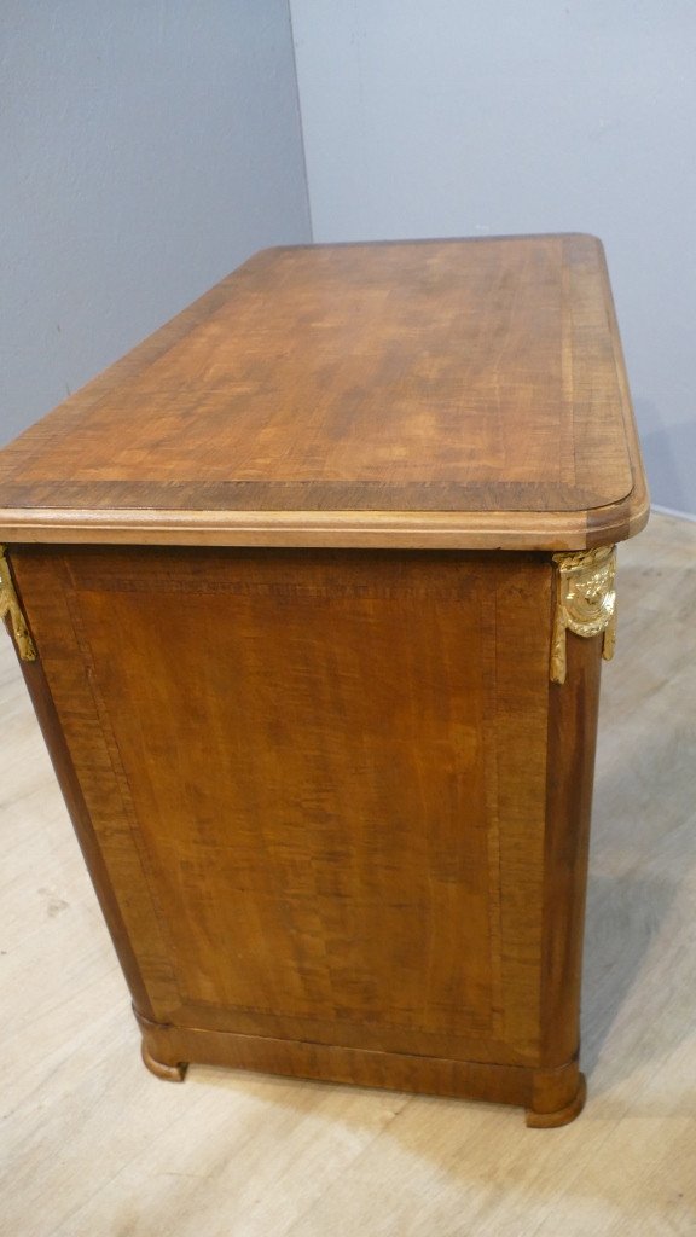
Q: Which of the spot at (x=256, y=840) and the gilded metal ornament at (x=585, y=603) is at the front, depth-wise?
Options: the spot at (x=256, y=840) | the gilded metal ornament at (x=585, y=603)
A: the gilded metal ornament at (x=585, y=603)
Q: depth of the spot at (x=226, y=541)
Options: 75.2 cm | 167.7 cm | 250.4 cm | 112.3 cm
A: 167.7 cm
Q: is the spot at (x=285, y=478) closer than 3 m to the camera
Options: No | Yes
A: Yes
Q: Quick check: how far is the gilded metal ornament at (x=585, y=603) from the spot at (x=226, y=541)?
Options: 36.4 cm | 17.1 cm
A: 36.4 cm
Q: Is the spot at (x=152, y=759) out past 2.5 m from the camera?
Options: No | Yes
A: No
